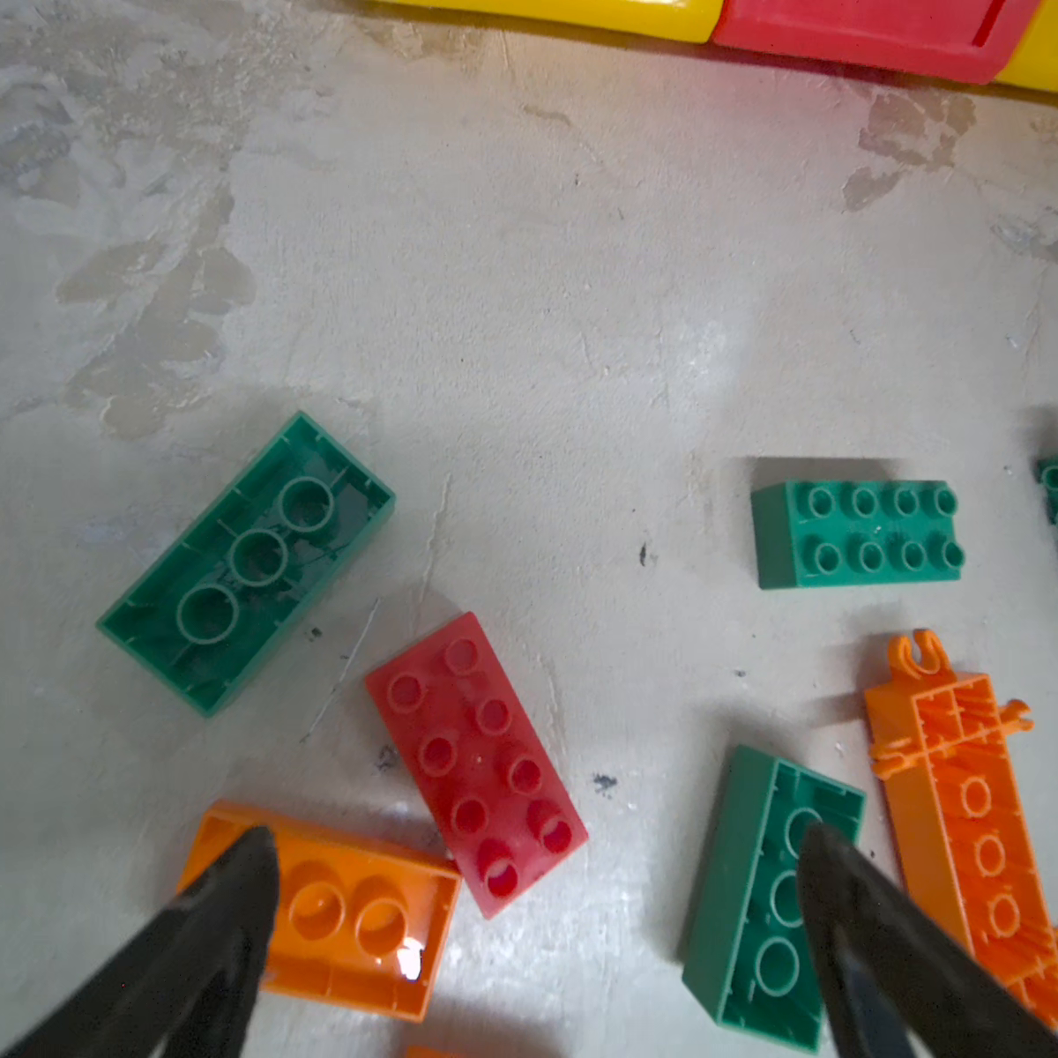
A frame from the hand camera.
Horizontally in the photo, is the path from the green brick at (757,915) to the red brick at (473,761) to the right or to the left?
left
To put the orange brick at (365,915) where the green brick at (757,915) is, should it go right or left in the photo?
right
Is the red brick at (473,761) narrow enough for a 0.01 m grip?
Nope.
